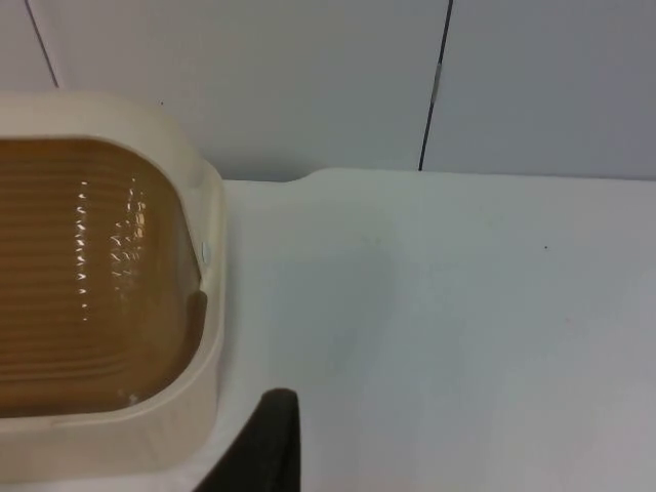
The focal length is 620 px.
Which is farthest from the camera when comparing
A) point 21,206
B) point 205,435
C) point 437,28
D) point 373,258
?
point 373,258

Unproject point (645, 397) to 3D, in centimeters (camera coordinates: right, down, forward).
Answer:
(27.6, 11.6, 54.8)

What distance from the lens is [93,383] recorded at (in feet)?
1.249

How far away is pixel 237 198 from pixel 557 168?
1.190 feet

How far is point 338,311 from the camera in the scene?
0.599 metres

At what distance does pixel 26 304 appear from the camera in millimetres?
365

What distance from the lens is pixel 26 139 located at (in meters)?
0.354

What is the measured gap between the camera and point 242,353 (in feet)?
1.861

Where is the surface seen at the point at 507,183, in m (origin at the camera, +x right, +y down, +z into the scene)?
(0.206, -0.091, 0.714)

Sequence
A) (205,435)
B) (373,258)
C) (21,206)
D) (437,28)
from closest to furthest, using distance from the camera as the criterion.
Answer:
1. (21,206)
2. (205,435)
3. (437,28)
4. (373,258)

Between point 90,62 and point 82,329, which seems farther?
point 90,62

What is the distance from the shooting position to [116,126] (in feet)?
1.224

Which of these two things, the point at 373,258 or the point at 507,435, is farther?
the point at 373,258

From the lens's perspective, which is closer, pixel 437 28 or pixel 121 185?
pixel 121 185

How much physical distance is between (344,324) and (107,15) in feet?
1.183

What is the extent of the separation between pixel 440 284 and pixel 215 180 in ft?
0.815

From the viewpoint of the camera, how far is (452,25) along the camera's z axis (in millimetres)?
574

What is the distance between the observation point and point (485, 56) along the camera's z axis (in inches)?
23.58

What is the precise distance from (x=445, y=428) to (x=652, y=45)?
401 millimetres

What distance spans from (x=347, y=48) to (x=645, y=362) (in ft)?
1.310

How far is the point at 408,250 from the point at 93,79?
1.198 feet

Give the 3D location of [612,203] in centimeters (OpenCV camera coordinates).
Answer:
(31.6, -6.7, 69.8)

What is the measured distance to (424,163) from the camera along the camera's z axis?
71.6 centimetres
